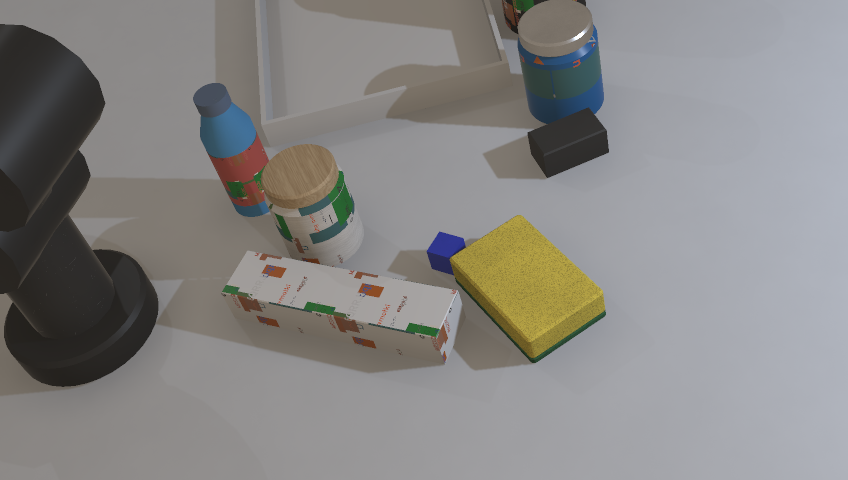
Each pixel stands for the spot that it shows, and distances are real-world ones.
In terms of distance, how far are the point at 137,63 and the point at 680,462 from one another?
76.2 centimetres

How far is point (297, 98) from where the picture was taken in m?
1.102

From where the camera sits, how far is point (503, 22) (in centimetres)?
111.9

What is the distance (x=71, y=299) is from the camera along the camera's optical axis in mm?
878

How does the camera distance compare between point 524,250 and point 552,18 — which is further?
point 552,18

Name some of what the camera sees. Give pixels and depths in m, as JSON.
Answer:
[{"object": "sponge", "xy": [528, 288], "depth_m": 0.842}, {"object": "jar", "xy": [312, 205], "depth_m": 0.884}]

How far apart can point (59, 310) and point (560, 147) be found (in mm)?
442

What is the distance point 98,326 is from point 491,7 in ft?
1.722

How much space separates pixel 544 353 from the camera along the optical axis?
0.830 metres

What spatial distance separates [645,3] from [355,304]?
46.5 cm

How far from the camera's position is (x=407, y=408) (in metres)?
0.829

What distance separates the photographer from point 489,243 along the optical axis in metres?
0.881

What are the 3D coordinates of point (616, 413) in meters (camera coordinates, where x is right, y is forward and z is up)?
(0.141, 0.788, -0.127)

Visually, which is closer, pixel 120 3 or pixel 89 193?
pixel 89 193

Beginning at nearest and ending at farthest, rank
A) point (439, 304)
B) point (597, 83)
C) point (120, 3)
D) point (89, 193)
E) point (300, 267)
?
point (439, 304)
point (300, 267)
point (597, 83)
point (89, 193)
point (120, 3)

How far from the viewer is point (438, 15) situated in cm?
114.5

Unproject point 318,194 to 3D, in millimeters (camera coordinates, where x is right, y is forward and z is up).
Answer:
(-86, 877, 37)

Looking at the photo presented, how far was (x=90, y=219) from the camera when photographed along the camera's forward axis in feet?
3.442
